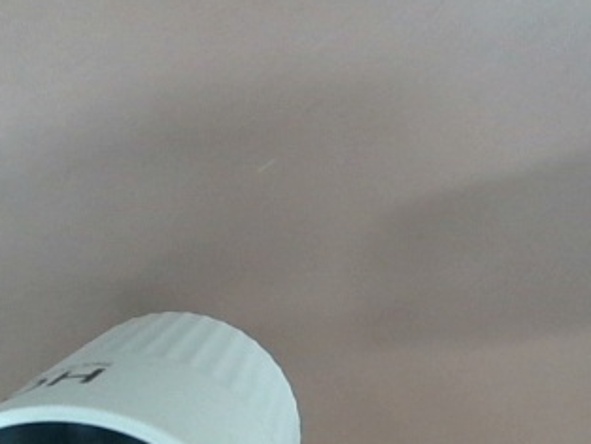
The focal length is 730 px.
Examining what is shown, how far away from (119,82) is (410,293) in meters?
0.171

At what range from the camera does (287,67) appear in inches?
13.28

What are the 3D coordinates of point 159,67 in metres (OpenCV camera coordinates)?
(-0.062, -0.070, 0.345)

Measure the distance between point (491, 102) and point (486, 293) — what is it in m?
0.091

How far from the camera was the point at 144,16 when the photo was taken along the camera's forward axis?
1.115ft

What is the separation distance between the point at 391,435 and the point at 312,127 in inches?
6.54

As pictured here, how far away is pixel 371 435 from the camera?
14.96 inches

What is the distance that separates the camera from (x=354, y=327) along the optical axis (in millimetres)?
366

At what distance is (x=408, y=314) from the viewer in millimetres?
360

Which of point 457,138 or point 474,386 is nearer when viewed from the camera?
point 457,138

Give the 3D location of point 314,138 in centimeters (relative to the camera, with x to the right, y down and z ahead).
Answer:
(0.9, -3.8, 34.4)

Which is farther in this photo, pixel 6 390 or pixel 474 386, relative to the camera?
pixel 6 390

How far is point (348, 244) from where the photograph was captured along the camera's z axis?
1.165ft

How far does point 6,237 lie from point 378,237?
18.8 centimetres

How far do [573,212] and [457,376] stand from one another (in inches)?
3.92

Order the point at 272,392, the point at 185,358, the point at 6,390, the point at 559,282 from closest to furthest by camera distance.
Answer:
the point at 185,358, the point at 272,392, the point at 559,282, the point at 6,390

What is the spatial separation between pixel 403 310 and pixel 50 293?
18.2cm

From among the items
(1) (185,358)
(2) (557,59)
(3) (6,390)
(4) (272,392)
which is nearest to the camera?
(1) (185,358)

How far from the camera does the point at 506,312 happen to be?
0.354 m

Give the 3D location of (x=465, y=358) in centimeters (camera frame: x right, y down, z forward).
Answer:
(8.6, 6.9, 36.3)

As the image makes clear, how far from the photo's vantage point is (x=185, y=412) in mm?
148

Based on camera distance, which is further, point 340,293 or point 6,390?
point 6,390

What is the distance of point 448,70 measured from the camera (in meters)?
0.329
